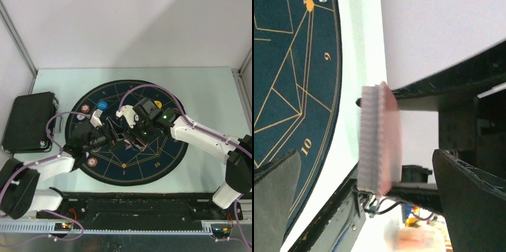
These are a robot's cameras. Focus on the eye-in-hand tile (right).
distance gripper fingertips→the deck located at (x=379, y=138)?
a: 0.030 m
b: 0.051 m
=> a
